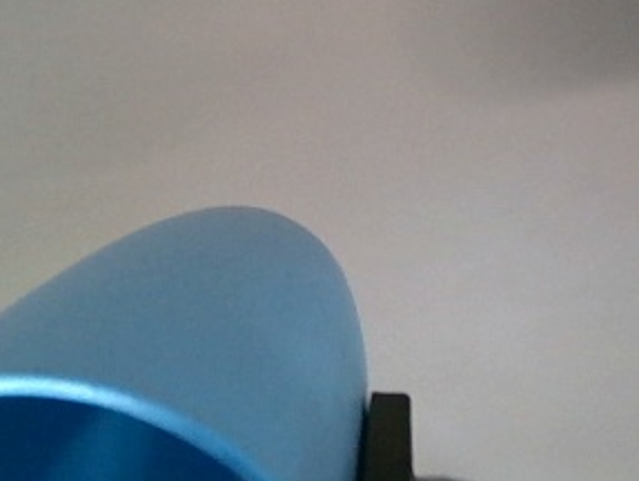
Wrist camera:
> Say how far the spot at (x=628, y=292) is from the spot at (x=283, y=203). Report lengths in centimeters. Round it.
18 cm
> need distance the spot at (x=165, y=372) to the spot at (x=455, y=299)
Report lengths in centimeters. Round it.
36 cm
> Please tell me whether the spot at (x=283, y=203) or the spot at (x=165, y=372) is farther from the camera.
the spot at (x=283, y=203)
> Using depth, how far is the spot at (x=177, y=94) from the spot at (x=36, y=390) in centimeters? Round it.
31 cm
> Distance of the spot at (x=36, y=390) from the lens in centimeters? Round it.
10 cm
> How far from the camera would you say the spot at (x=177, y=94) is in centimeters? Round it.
40 cm
